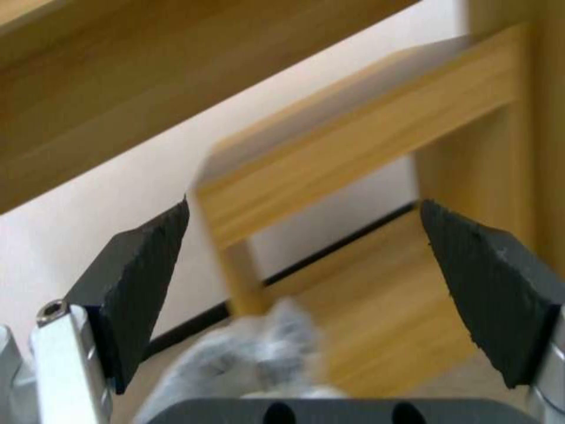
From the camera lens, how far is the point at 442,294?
64.6 centimetres

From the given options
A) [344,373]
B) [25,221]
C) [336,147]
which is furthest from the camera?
[25,221]

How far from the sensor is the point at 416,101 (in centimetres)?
47.0

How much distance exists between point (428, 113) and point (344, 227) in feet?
1.98

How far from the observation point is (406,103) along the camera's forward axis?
469 millimetres

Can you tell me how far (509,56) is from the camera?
18.68 inches

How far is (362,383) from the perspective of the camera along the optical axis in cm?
59.2

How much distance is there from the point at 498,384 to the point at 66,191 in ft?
3.80

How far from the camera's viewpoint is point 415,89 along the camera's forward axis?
0.47 meters

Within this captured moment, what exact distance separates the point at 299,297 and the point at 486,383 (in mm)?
457

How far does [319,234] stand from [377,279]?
0.31 metres

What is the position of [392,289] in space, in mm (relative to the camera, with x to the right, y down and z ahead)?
(276, 152, 719)

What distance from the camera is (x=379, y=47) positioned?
939 millimetres

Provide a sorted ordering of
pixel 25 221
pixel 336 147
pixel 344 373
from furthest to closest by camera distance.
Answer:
pixel 25 221 → pixel 344 373 → pixel 336 147

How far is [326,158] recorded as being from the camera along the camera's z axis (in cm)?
46.9

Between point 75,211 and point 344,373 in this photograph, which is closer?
point 344,373

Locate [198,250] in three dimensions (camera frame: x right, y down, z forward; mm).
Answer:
(-292, 106, 979)

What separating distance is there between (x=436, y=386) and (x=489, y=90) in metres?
0.45

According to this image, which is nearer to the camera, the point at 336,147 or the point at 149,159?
the point at 336,147

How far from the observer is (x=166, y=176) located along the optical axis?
35.49 inches

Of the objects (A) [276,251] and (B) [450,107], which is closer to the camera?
(B) [450,107]

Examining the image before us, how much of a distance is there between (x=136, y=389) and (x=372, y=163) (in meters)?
0.95

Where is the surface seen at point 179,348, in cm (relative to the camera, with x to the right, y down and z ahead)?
(-37.5, 37.5, 101.5)
